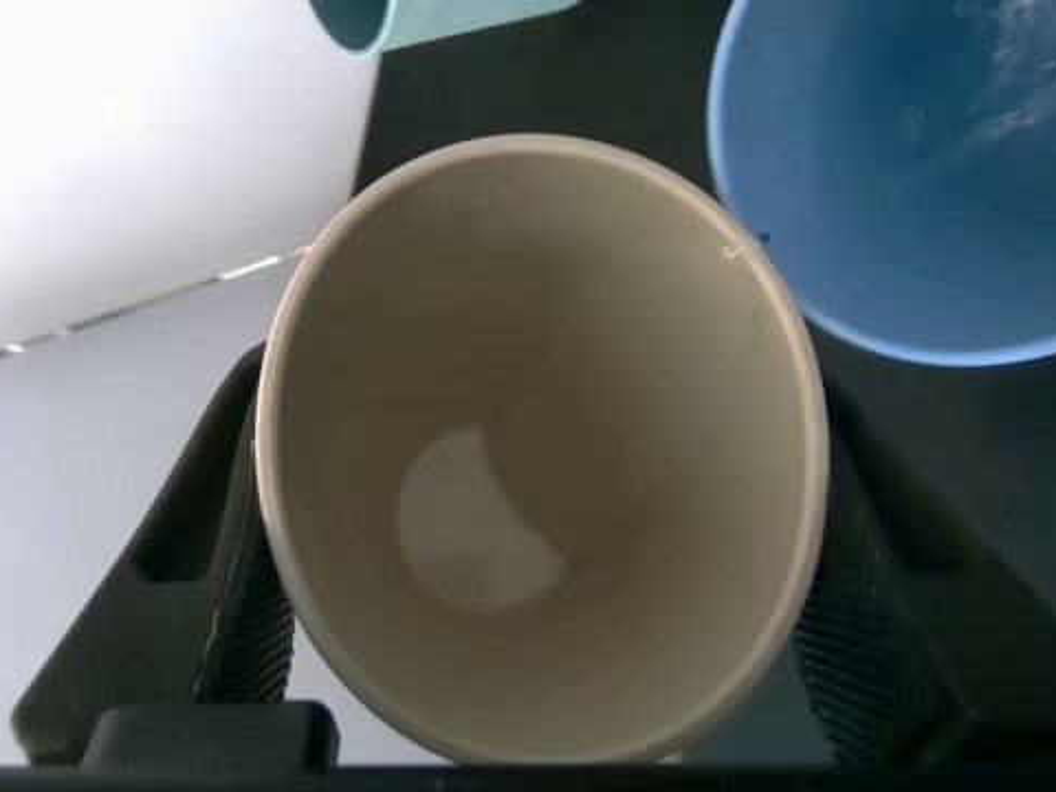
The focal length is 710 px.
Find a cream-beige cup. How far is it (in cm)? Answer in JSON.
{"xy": [454, 570], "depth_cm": 13.4}
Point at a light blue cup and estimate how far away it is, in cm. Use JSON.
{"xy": [942, 130], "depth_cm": 17.0}
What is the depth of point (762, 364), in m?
0.091
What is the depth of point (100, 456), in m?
0.473
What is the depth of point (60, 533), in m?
0.450
